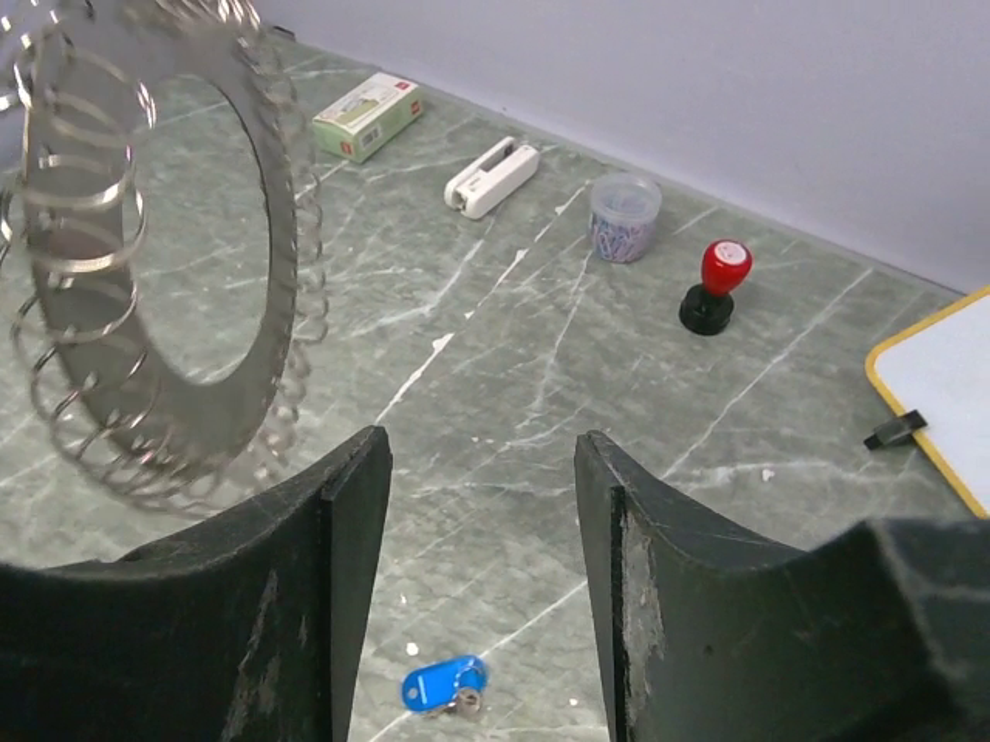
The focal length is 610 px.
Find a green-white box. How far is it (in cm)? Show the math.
Position in the image: (359, 124)
Edges: (325, 149), (413, 83)
Span in pixels = sqrt((413 - 325)**2 + (149 - 83)**2) = 110 px
Actual span ~ 11.9 cm
Depth = focal length * actual span / span in pixels = 610 * 11.9 / 110 = 66.0 cm
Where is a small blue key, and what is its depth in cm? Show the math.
Position in the image: (430, 688)
Edges: (402, 684), (486, 684)
Span in pixels = 486 - 402 = 84 px
Actual span ~ 4.8 cm
Depth = focal length * actual span / span in pixels = 610 * 4.8 / 84 = 34.9 cm
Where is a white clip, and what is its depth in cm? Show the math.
Position in the image: (511, 163)
Edges: (478, 160), (507, 196)
Span in pixels = sqrt((507 - 478)**2 + (196 - 160)**2) = 46 px
Actual span ~ 4.4 cm
Depth = focal length * actual span / span in pixels = 610 * 4.4 / 46 = 58.3 cm
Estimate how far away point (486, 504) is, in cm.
41.2
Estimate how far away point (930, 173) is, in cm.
50.1
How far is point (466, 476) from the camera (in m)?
0.424
